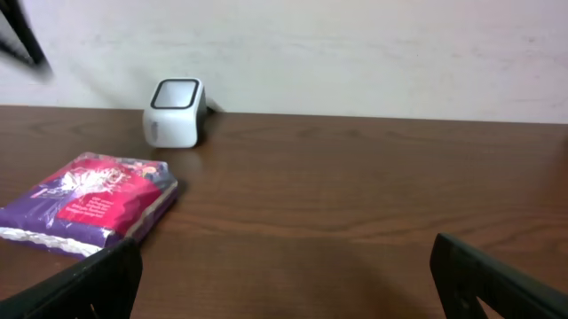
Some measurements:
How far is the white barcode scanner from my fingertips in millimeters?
413 mm
